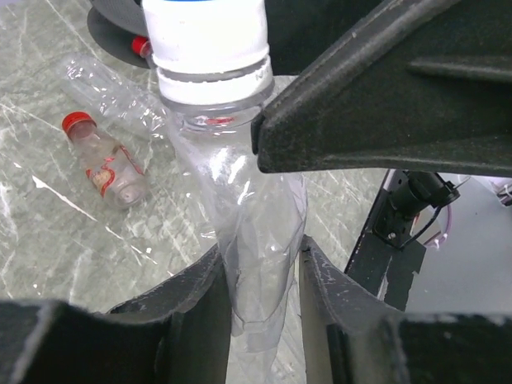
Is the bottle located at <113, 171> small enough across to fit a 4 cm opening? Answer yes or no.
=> No.
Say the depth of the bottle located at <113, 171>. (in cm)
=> 45.1
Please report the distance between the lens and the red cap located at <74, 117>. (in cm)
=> 48.4
